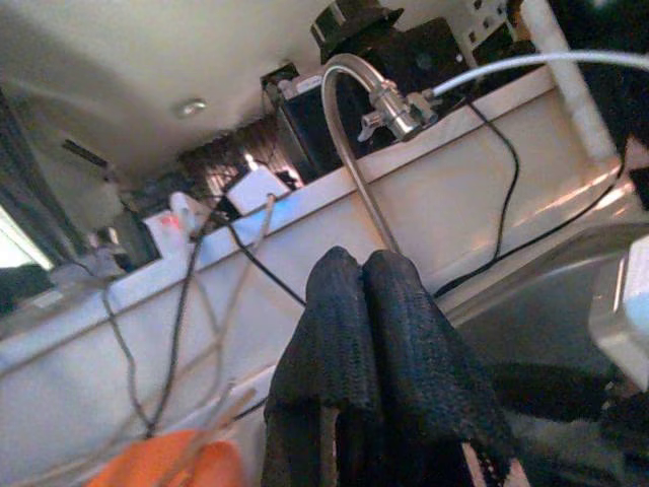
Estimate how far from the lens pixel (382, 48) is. Approximately 0.614 m
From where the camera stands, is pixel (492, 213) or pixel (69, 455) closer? Pixel (69, 455)
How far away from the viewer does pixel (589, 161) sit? Approximately 0.645 m
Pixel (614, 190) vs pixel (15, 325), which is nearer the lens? Pixel (15, 325)
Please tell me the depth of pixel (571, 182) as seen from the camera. Approximately 0.644 m
